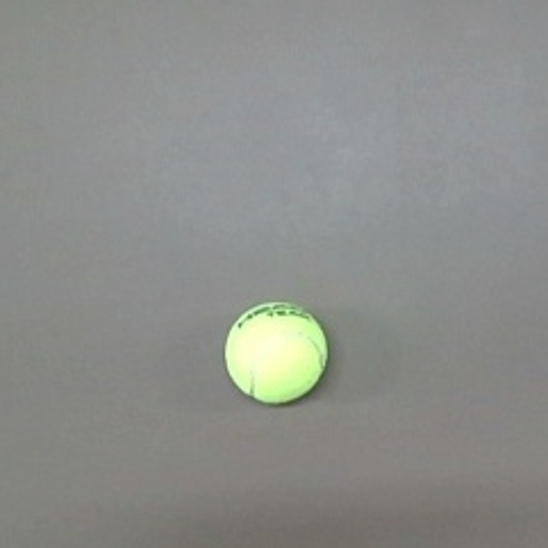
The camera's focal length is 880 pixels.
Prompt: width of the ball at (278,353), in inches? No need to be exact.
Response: About 3 inches, judging by the image.

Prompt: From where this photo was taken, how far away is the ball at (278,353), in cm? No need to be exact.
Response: Maybe 56 centimetres.

